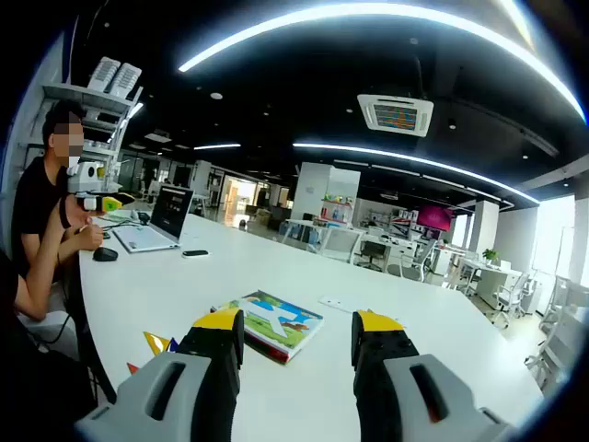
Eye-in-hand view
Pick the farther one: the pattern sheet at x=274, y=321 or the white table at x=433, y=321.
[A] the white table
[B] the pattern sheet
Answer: A
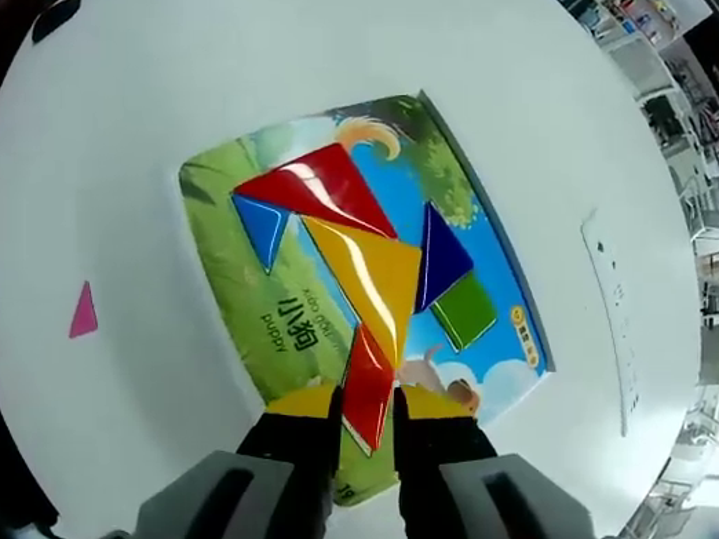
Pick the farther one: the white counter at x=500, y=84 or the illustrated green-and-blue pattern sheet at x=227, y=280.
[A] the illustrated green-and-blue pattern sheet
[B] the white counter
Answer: B
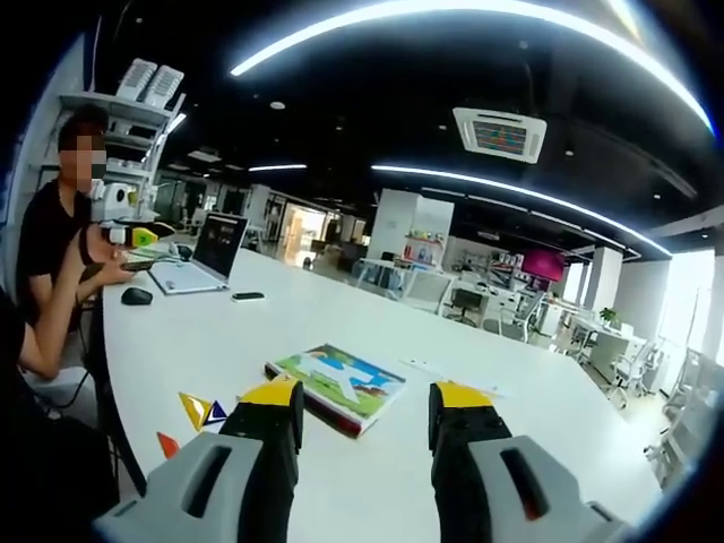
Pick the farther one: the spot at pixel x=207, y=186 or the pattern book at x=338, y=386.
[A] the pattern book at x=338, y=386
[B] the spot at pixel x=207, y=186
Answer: B
